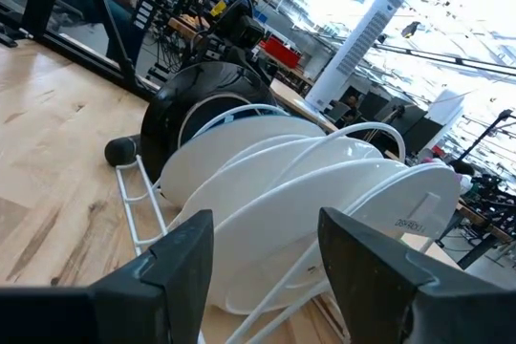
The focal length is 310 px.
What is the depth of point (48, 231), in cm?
28.8
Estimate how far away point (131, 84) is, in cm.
71.3
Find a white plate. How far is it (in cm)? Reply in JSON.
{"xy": [209, 149], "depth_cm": 30.8}
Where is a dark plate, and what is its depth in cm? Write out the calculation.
Position in the image: (222, 80)
Opposite edges: (140, 143), (253, 71)
Apparent size = √((253 - 140)² + (143 - 71)²) = 134 px
True size ≈ 17.8 cm
Depth = focal length · true size / apparent size = 310 · 17.8 / 134 = 41.2 cm
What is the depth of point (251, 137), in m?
0.30
